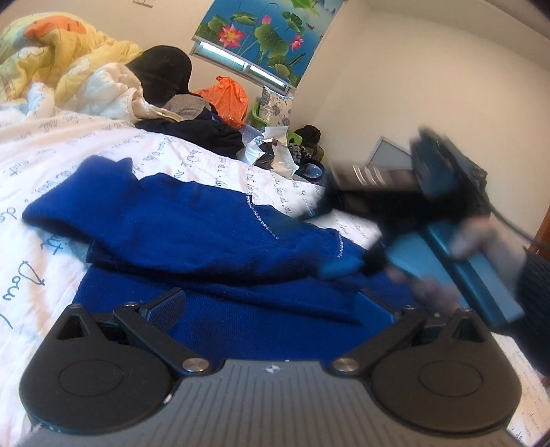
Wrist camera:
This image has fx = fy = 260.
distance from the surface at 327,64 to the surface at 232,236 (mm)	2915
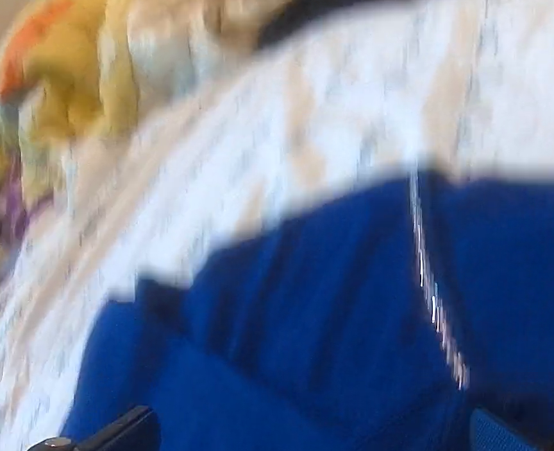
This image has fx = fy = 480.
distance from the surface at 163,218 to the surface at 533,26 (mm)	332
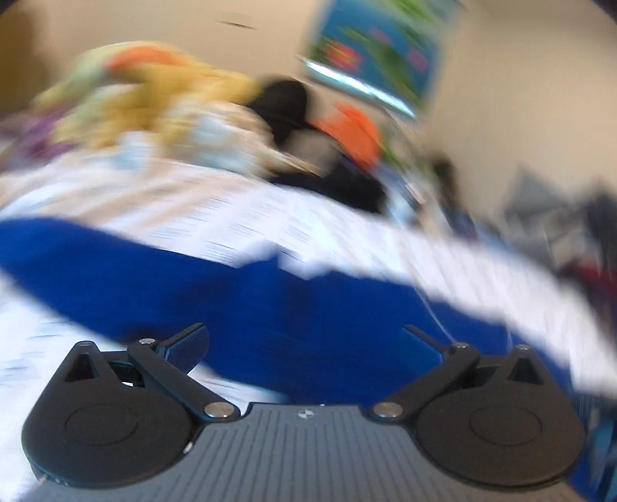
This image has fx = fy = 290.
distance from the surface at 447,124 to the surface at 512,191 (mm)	941
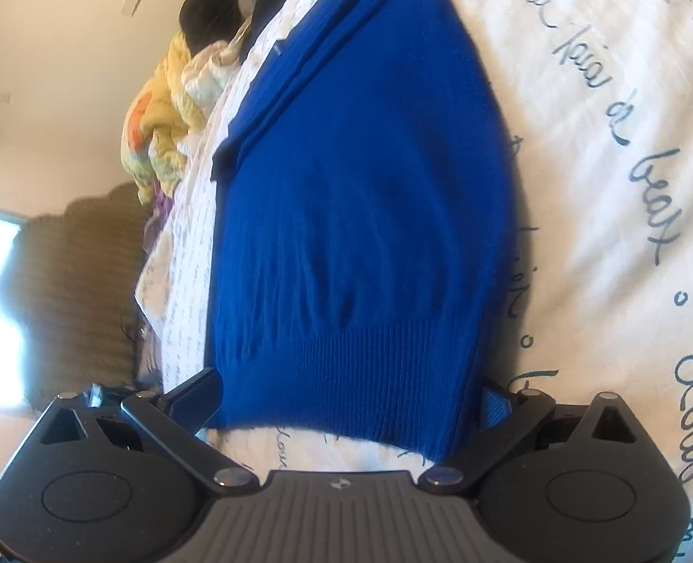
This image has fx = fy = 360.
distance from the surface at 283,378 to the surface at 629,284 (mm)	233
